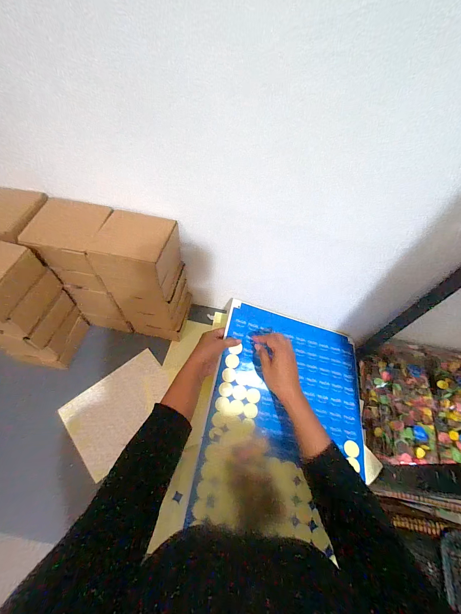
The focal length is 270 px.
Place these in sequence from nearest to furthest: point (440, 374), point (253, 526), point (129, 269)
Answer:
1. point (129, 269)
2. point (253, 526)
3. point (440, 374)

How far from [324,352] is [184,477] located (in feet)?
1.282

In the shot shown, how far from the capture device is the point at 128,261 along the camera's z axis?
400 mm

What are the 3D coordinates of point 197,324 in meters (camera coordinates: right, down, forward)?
(-0.080, 0.041, 0.649)

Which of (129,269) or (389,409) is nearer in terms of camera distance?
(129,269)

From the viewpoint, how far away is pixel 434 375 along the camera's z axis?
59.2 centimetres

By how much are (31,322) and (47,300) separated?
4.4 centimetres

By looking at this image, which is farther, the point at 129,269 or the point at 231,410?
the point at 231,410

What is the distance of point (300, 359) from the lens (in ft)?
1.936

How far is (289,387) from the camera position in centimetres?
47.2

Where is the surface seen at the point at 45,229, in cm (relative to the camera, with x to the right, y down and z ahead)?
(-31.0, -12.9, 44.7)

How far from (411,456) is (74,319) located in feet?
2.331

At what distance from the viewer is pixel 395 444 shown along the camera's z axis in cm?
51.5

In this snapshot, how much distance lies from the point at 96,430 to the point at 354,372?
21.85 inches

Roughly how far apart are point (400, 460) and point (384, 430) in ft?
0.176

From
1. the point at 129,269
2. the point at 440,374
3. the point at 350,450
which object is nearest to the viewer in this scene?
the point at 129,269

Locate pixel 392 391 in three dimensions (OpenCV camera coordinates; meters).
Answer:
(0.340, 0.177, 0.558)

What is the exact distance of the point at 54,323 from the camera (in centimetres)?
49.2

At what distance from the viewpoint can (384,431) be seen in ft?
1.767

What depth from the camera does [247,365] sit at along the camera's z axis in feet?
1.876

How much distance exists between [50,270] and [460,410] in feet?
2.716

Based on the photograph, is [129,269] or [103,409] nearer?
[129,269]

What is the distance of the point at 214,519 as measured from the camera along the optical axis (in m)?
0.467
